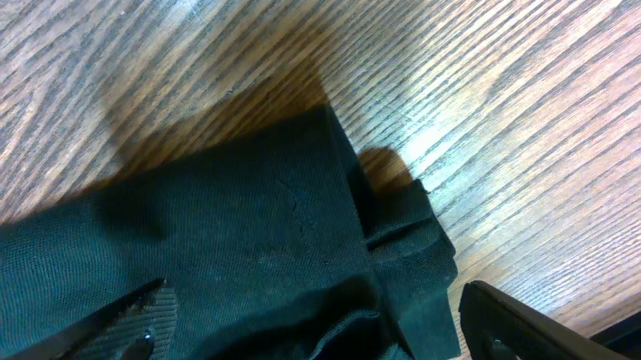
Please report the distance between the lens and the point at (20, 337). (Unit: centimeters) No need to be exact.
Answer:
12 cm
i need the depth for the point at (632, 99)
(Unit: centimeters) No need to be exact.
Answer:
13 cm
What's the range from the camera to the point at (465, 100)? (Unit: centimeters) No need to be exact.
Answer:
12 cm
Depth estimate for the point at (131, 90), please. (Unit: centimeters) No need to be exact.
Answer:
10 cm
What is the depth value of the point at (616, 267)? (Unit: centimeters) No need to be exact.
Answer:
18 cm
Checking: how far is the point at (84, 100) from my camera right now? (Unit: centimeters) No need to be exact.
Answer:
10 cm
Measure the point at (20, 337) to the point at (131, 90), straight line. (Unit: centimeters) No need to be exact.
Answer:
10 cm
the depth at the point at (139, 170)? (Unit: centimeters) No need to be exact.
Answer:
11 cm
